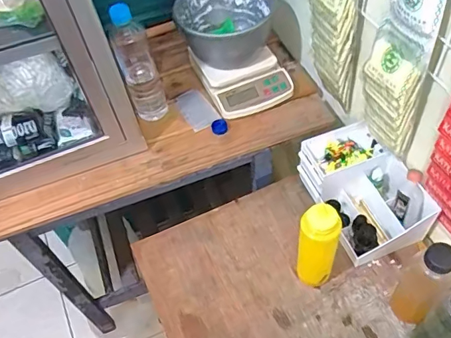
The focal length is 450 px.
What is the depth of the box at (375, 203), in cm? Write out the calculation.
Endpoints: (329, 131), (404, 248)
Actual size ≈ 25.2 cm
Apparent size = √((404 − 329)² + (248 − 131)²) = 139 px
Distance from the camera = focal length × actual size / apparent size = 450 × 25.2 / 139 = 81.6 cm
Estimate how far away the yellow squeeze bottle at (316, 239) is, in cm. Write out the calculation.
Endpoints: (325, 202), (308, 285)
Actual size ≈ 13.5 cm
Apparent size = √((325 − 308)² + (285 − 202)²) = 85 px
Distance from the camera = focal length × actual size / apparent size = 450 × 13.5 / 85 = 71.5 cm
